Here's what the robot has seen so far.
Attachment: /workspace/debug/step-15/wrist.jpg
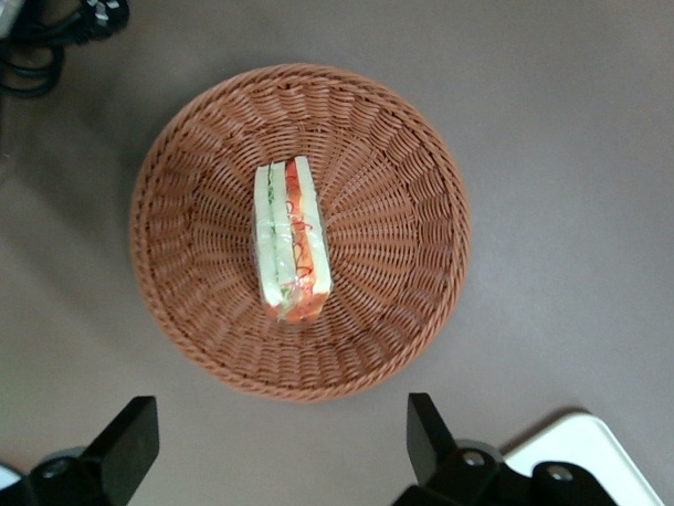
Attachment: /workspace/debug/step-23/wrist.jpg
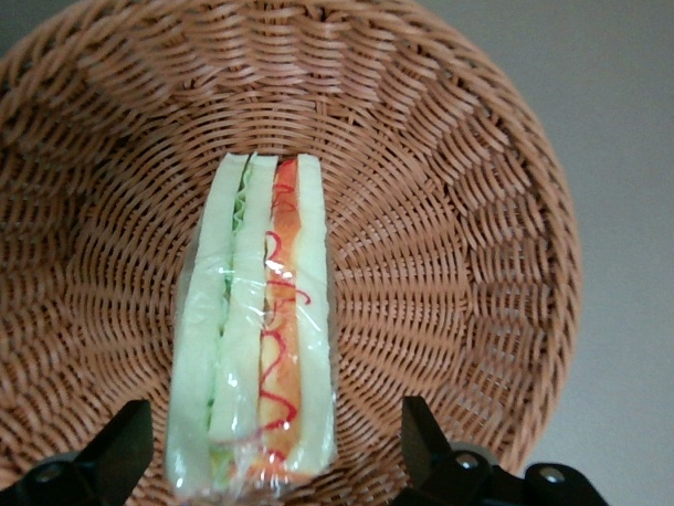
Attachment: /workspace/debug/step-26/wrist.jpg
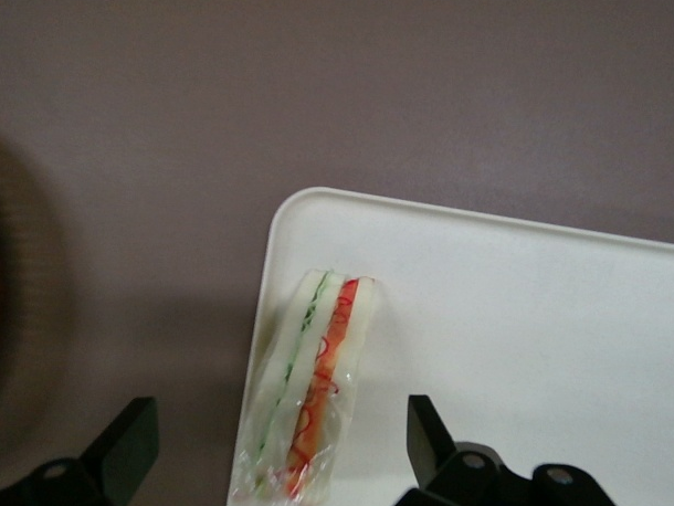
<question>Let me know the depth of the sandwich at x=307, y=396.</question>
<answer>around 25.0 centimetres</answer>
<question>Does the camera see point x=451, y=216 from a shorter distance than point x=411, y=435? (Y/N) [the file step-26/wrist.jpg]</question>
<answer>N</answer>
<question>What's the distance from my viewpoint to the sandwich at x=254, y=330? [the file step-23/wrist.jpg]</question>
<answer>around 14.0 centimetres</answer>
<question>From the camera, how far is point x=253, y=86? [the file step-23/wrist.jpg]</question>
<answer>around 21.6 centimetres</answer>
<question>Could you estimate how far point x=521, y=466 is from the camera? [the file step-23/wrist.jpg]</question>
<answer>around 21.3 centimetres</answer>
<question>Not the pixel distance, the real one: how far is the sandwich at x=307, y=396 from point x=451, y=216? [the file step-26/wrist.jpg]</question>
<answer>around 15.2 centimetres</answer>
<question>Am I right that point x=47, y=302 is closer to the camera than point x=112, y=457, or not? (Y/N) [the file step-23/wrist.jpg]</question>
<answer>N</answer>
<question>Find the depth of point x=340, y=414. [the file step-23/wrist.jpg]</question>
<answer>around 24.2 centimetres</answer>
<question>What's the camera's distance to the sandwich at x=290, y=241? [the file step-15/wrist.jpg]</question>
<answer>around 32.5 centimetres</answer>
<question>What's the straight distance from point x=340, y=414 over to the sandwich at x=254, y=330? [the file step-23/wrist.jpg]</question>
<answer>around 12.5 centimetres</answer>
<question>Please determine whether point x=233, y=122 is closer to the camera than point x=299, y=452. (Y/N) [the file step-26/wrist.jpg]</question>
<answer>N</answer>
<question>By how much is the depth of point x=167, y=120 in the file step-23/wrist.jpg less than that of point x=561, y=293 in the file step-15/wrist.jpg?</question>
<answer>22.5 centimetres</answer>
